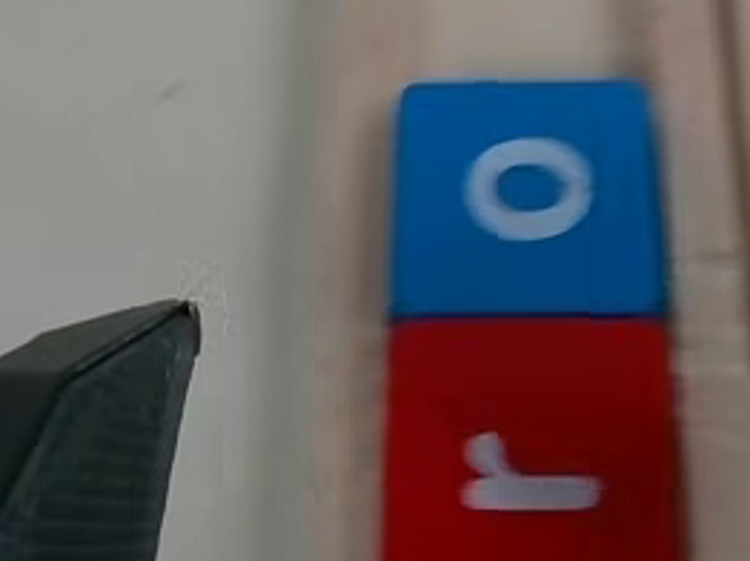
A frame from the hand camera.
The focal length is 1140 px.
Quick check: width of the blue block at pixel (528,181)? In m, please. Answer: 0.032 m
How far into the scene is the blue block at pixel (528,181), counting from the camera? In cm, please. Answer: 13.9 cm
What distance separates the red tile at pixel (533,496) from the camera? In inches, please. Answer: 4.8 in
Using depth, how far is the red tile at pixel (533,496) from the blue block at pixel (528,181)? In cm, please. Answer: 3.9 cm
